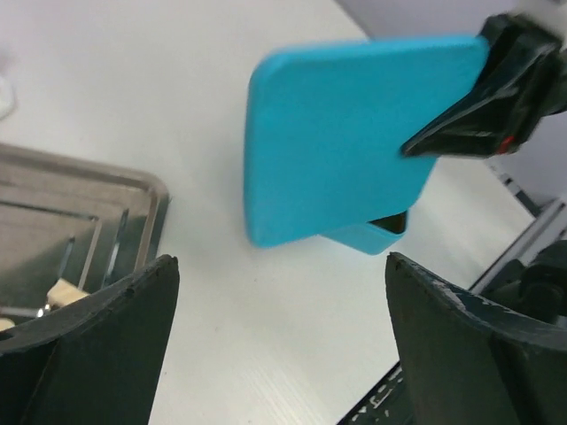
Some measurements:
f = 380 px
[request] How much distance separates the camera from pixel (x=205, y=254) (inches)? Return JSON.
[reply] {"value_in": 17.1}
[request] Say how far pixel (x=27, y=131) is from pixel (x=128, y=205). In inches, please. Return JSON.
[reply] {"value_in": 5.7}
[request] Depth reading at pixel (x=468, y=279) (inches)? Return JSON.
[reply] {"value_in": 21.2}
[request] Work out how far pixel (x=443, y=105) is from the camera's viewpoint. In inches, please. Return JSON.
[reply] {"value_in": 12.0}
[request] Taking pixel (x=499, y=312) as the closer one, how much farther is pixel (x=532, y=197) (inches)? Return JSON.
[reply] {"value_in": 25.0}
